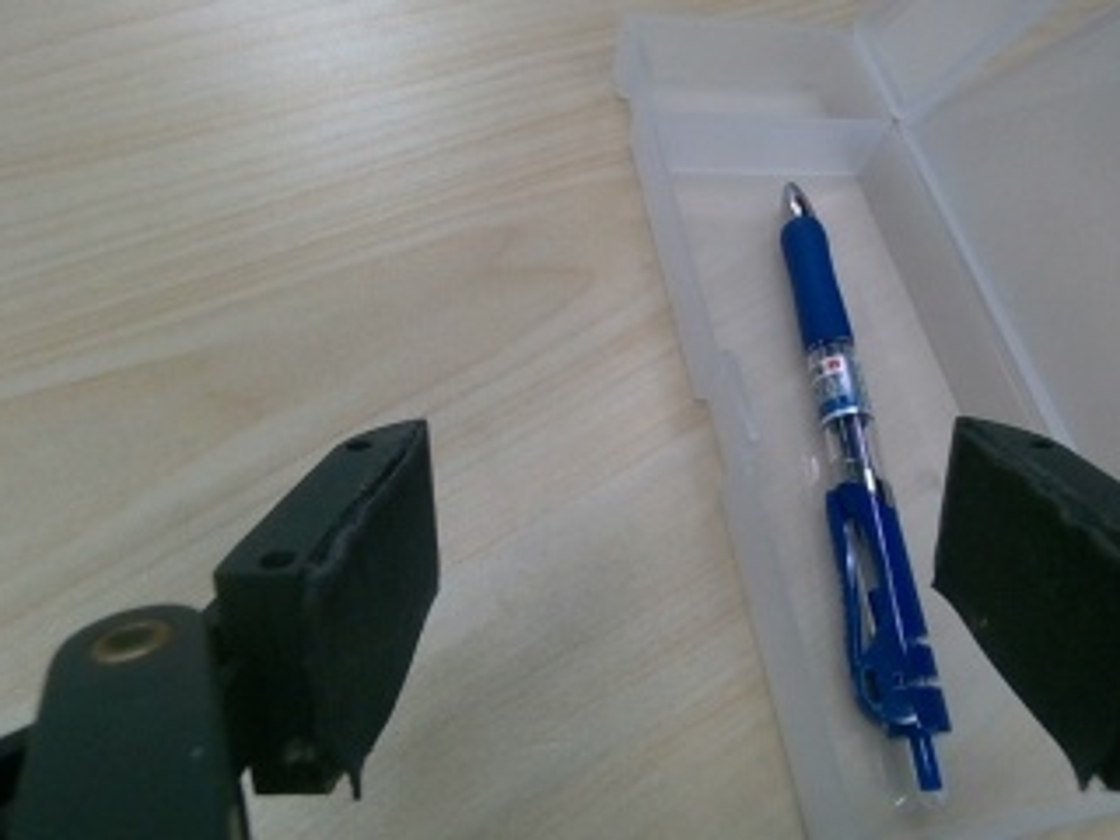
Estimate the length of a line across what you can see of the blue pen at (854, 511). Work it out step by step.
Actual size ≈ 13.3 cm
Endpoints: (785, 224), (921, 789)
Size in the image = √((921 - 785)² + (789 - 224)²) = 581 px
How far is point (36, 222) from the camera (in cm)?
16.8
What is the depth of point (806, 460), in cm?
17.3
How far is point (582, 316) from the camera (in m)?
0.182
